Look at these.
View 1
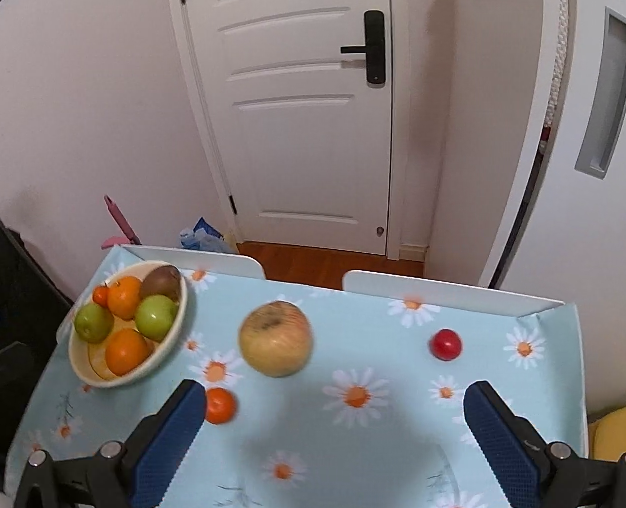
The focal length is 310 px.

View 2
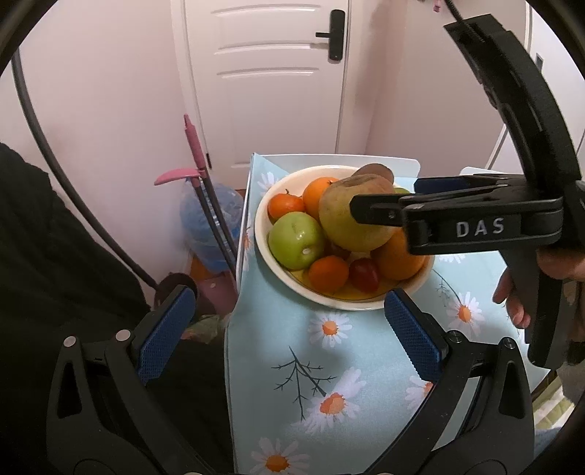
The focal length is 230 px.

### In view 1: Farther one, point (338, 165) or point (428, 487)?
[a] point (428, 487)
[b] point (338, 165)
b

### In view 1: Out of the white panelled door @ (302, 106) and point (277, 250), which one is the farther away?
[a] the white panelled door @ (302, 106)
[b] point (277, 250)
b

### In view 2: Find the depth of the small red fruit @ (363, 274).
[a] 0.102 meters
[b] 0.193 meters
b

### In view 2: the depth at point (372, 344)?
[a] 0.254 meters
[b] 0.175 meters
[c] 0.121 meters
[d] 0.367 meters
b

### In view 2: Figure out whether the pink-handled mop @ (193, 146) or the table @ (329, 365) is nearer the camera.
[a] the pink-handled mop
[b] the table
b

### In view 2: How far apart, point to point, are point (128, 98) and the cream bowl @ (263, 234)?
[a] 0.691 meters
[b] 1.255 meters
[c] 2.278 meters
a

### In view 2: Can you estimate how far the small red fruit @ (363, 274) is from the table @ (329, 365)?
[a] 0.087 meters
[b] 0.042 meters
a

